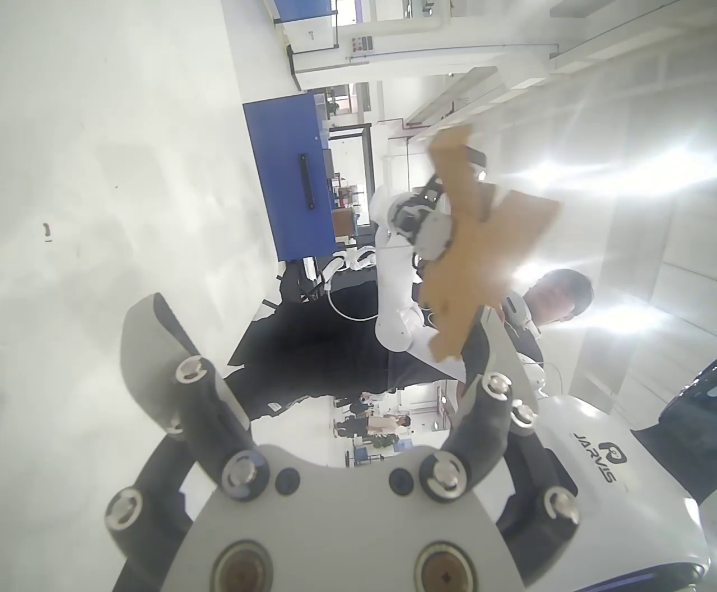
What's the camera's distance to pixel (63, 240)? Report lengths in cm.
16.2 cm
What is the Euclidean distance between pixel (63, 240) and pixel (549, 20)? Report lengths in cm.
705.3 cm
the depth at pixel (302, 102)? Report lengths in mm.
637 mm
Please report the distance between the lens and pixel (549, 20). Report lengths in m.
4.013 m
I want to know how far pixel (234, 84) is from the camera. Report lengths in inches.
20.0 in
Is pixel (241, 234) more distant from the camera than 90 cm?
No
